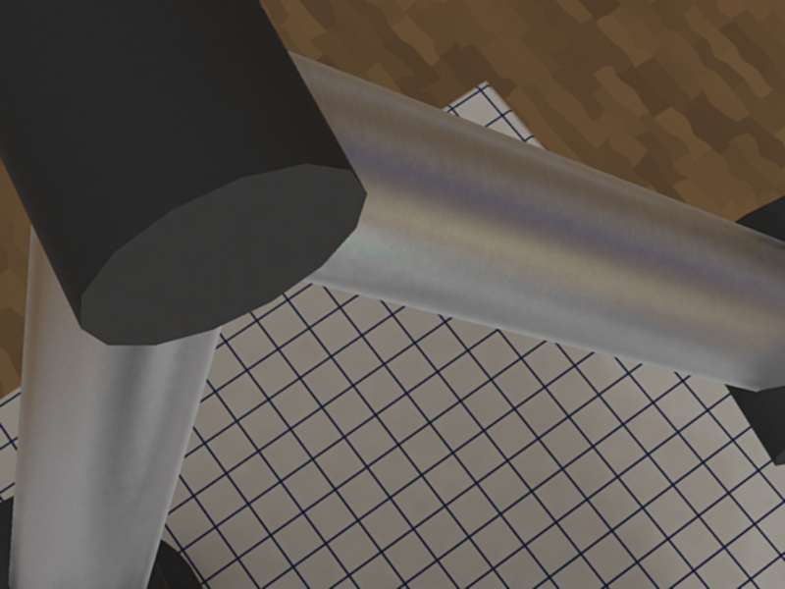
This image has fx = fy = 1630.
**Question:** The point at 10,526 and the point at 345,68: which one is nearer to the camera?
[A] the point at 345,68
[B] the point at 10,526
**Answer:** [B]

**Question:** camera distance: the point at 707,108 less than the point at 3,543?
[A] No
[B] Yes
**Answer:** [A]

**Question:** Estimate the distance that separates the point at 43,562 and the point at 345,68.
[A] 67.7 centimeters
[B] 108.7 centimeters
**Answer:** [B]

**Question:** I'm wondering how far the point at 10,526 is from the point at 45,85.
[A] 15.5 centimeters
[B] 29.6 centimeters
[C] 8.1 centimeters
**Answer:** [B]

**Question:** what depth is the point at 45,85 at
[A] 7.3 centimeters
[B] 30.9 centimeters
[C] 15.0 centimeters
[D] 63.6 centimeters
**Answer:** [B]

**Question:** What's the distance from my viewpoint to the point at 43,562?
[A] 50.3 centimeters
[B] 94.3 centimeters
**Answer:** [A]

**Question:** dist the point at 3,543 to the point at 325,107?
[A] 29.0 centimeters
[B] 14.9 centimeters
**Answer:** [A]

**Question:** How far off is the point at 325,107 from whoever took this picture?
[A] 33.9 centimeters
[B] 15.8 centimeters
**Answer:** [A]

